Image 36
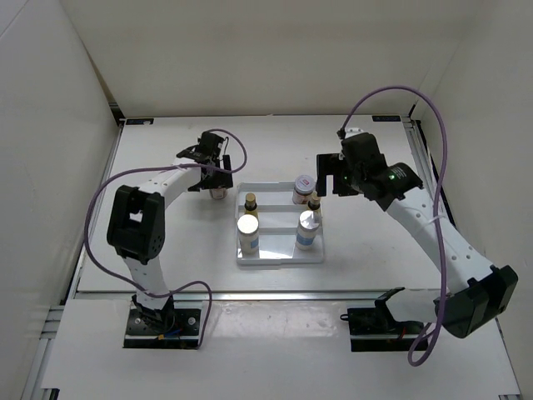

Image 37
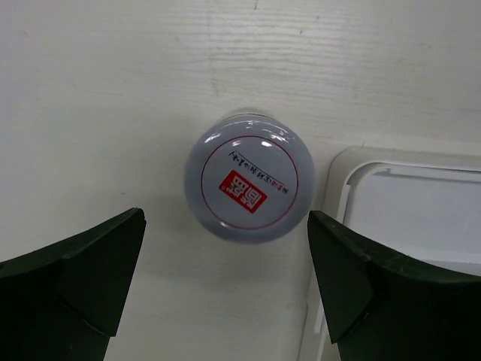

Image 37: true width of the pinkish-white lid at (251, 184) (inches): 2.3
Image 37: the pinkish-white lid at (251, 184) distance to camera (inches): 5.3
